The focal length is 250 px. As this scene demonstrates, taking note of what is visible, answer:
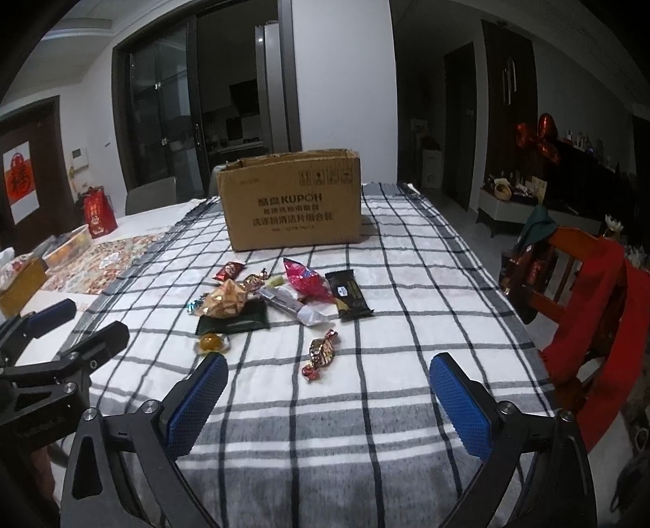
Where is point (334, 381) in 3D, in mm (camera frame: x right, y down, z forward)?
(6, 95, 223)

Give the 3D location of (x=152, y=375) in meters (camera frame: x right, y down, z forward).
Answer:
(-0.204, 0.111, 0.222)

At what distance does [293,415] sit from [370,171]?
155.7 centimetres

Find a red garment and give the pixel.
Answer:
(589,301)

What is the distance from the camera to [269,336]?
0.273 m

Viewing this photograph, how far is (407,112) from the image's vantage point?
3039 millimetres

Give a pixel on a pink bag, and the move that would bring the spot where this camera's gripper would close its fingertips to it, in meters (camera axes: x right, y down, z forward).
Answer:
(307,280), offset (-0.027, -0.035, 0.179)

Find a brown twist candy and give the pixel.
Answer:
(321, 354)

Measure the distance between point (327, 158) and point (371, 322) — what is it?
24.8 centimetres

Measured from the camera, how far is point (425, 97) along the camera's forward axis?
8.941 feet

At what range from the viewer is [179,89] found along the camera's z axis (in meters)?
1.198

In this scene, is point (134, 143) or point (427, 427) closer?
point (427, 427)

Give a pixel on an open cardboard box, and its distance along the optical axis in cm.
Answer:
(293, 200), 38.7 cm

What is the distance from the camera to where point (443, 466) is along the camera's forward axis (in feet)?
0.463

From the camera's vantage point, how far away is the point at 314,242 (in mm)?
435

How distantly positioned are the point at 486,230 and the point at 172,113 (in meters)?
3.046

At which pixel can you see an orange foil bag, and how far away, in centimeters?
[224,301], 26.3 centimeters

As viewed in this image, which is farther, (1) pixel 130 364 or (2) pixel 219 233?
(2) pixel 219 233

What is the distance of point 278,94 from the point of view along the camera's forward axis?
1.311 metres

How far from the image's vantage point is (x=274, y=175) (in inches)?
14.18

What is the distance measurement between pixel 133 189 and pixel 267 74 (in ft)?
3.934

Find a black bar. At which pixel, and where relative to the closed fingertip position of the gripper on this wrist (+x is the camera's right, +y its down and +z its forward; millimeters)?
(348, 293), offset (24, -19, 184)

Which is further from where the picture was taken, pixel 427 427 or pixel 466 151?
pixel 466 151
